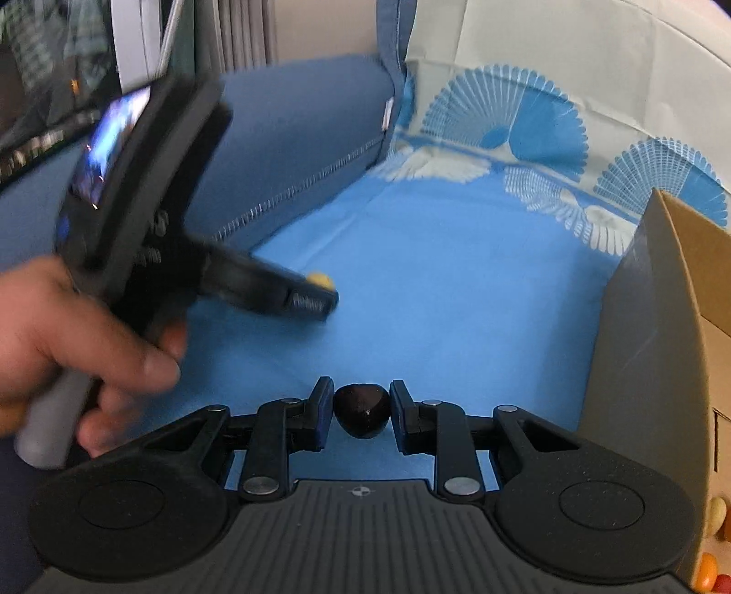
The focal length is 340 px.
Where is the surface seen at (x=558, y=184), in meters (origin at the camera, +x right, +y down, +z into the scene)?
(0.316, -0.197, 0.457)

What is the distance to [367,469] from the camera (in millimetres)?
197

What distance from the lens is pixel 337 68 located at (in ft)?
1.355

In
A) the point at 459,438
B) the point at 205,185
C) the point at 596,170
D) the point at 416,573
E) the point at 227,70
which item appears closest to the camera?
the point at 416,573

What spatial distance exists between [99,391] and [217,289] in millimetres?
81

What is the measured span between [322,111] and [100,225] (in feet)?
1.127

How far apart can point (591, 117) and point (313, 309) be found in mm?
512

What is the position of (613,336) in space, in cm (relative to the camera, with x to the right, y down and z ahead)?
(20.0, 2.4, 21.7)

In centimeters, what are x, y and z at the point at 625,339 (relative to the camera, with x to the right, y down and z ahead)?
(18.5, 2.3, 18.7)

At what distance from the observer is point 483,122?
465mm

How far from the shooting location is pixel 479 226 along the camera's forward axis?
380mm

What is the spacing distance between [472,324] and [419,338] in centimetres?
5.1

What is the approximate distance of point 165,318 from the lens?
145 millimetres

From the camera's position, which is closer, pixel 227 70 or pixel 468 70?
pixel 468 70

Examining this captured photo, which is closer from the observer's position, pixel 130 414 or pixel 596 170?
pixel 130 414

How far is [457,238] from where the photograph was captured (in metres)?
0.363

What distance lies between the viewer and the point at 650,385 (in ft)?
0.404

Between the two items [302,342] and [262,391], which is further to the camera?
[302,342]

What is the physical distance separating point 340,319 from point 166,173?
0.204 m

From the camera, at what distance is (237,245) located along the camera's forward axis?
1.071 feet

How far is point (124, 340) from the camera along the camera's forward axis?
0.116 metres

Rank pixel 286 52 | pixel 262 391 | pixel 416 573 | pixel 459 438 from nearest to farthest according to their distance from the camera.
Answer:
pixel 416 573 → pixel 459 438 → pixel 262 391 → pixel 286 52

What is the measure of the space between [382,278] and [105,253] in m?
0.253
